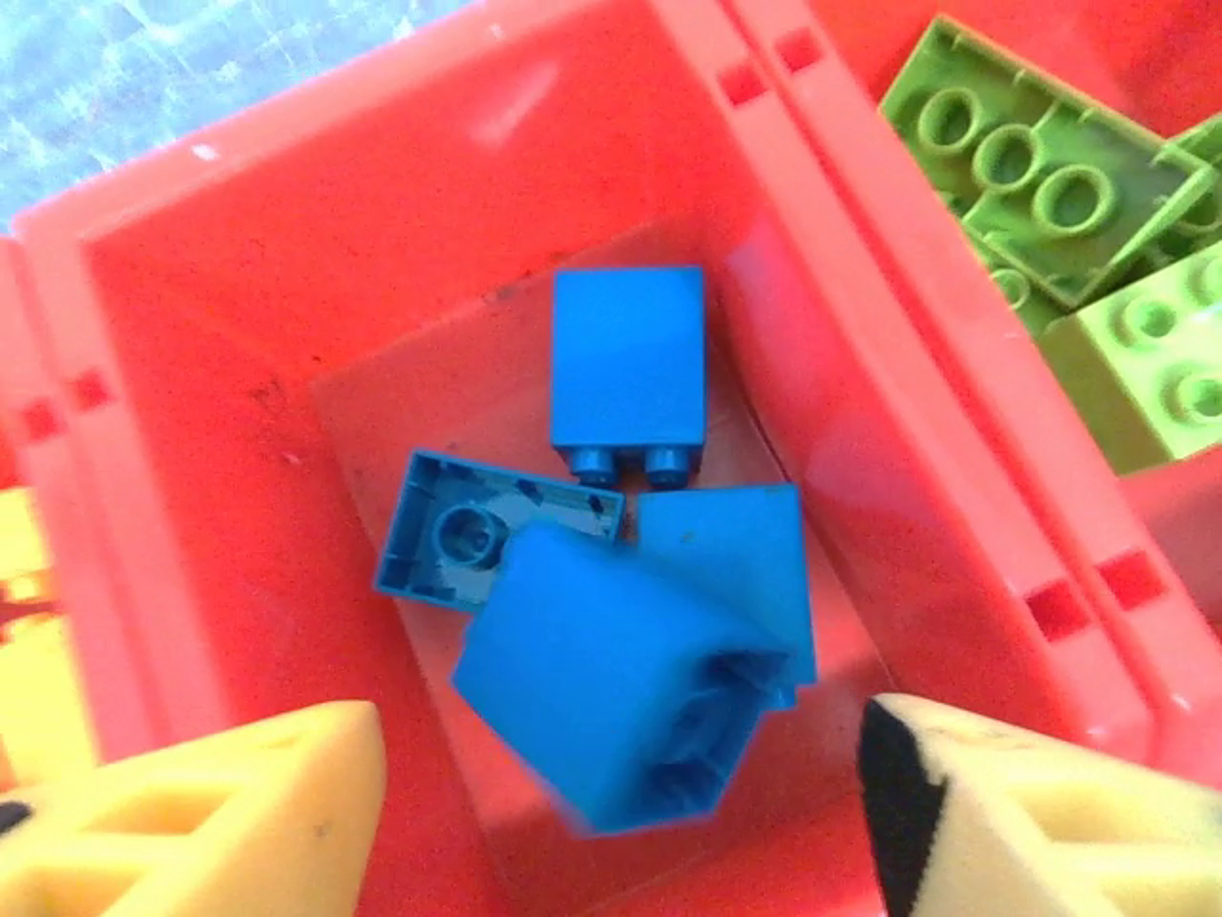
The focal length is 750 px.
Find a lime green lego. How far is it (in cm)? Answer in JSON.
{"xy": [1135, 358], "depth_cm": 13.3}
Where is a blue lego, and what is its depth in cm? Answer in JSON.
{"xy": [625, 325], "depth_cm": 15.4}
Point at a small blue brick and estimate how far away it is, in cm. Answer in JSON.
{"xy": [461, 511], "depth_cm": 16.0}
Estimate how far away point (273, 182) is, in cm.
12.4
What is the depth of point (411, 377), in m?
0.189
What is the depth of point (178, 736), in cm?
10.3
